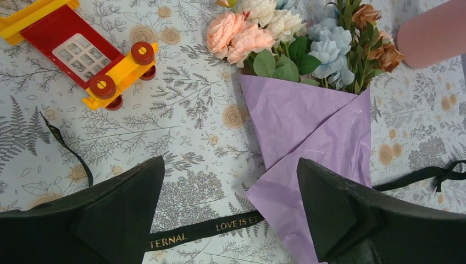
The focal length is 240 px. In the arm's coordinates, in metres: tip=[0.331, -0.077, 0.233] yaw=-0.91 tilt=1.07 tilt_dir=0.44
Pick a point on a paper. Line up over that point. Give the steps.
Paper: pixel (292, 107)
Spot straight below the gripper: (177, 167)
Error right in the picture ≈ 0.170 m
Error up in the picture ≈ 0.097 m
Picture right, in the arm's axes = (cos(yaw), sin(yaw)) = (cos(-0.91), sin(-0.91)) = (0.614, -0.790)
Picture up, in the arm's axes = (-sin(yaw), cos(yaw)) = (0.790, 0.614)
Move = error right × picture right + error up × picture up = 0.170 × (0.614, -0.790) + 0.097 × (0.790, 0.614) = (0.181, -0.075) m
Goal = tip + move = (0.331, -0.077) + (0.181, -0.075) = (0.512, -0.152) m
Distance to move = √(0.181² + (-0.075)²) = 0.196 m
Already lined up (within 0.02 m)? 0.196 ≥ 0.02, so no
